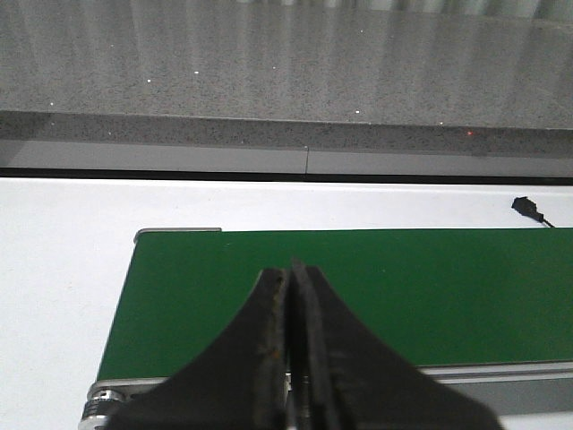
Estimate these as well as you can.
how far point x=440, y=322 from point x=213, y=188
I need it in mm.
Answer:
349 mm
Tell me the distance from the viewpoint to point x=372, y=65. I need it in mm.
Answer:
Around 747 mm.
Find the distance between point x=440, y=322 and the camera. I need it in mm.
Answer:
345 mm, roughly.
Would you say point x=141, y=109 sits under 900 mm away from the camera?
Answer:
Yes
Less than 380 mm between the lens and point x=213, y=188?
Answer:
No
Point x=288, y=107: less than 1100 mm from camera?
Answer:
Yes
how far is it point x=372, y=65 to point x=102, y=313
I need it in mm.
Answer:
About 564 mm apart.
Tell me how far into the scene point x=102, y=313 sits, measured from the camera. I need it in mm.
Answer:
It's roughly 417 mm from the lens.
